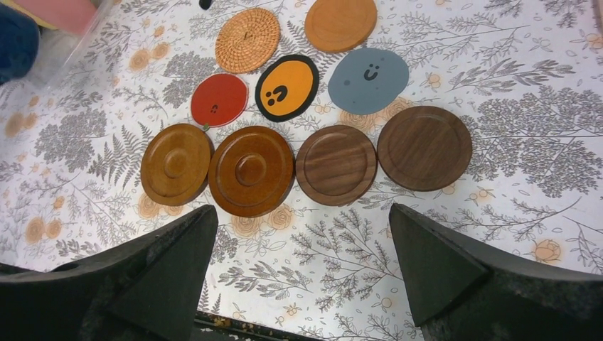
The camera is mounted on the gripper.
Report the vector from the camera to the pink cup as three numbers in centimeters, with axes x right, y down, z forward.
-38.9, -25.3, 50.4
